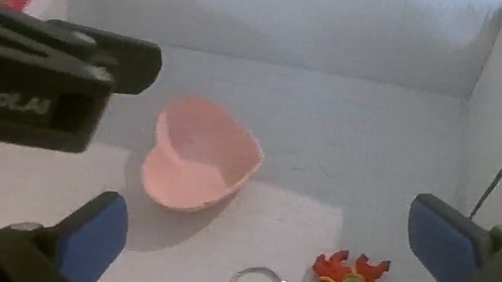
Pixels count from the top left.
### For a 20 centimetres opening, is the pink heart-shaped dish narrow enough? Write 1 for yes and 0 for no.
1

